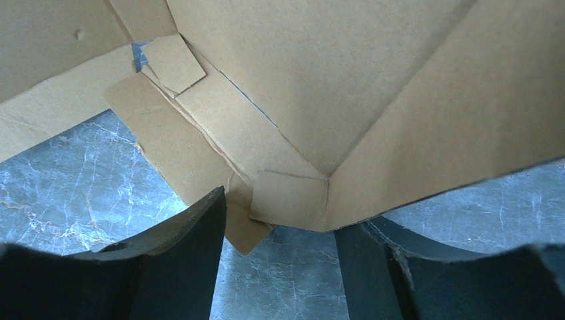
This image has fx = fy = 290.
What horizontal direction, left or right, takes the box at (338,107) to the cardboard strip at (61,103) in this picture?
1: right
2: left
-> 2: left
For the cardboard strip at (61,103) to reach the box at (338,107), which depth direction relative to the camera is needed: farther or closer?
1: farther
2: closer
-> 2: closer
